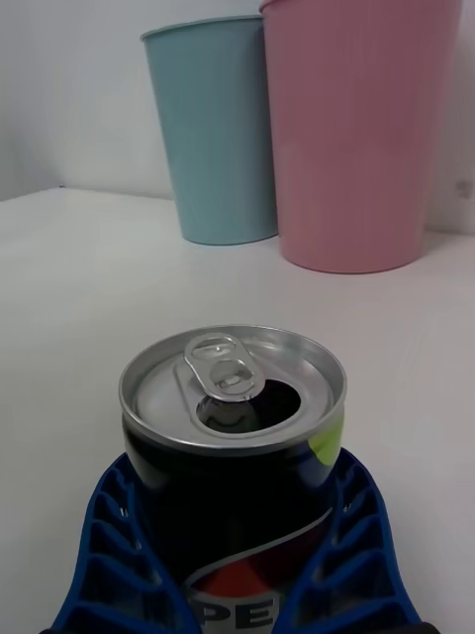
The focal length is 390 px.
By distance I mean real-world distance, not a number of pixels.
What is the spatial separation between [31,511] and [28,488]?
15 mm

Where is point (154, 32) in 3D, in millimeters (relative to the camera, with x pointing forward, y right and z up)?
(375, -77, 281)

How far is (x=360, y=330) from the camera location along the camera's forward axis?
288mm

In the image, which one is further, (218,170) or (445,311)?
(218,170)

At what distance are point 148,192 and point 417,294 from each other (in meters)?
0.568

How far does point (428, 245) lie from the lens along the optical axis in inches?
16.25

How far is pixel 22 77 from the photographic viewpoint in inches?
32.93

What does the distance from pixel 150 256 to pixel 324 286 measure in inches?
8.69

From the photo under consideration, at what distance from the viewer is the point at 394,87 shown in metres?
0.289

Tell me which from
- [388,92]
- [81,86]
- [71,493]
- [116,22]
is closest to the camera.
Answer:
[71,493]

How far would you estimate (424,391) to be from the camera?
227mm

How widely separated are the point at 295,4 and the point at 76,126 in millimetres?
650

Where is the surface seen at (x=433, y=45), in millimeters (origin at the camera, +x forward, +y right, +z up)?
(281, 147, 201)

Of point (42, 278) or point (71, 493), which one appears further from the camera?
point (42, 278)

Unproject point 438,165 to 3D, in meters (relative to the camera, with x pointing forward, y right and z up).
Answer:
(0.411, 0.219, 0.164)

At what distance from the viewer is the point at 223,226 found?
46.1cm

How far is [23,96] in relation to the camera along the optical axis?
872mm

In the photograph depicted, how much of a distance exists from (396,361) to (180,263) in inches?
10.49

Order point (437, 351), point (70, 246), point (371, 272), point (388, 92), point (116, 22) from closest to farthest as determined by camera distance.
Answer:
1. point (437, 351)
2. point (388, 92)
3. point (371, 272)
4. point (70, 246)
5. point (116, 22)

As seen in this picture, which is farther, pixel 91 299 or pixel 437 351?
pixel 91 299

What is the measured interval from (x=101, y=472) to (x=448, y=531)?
0.163 meters

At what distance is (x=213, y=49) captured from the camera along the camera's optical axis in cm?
36.4

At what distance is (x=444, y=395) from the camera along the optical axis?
222 millimetres
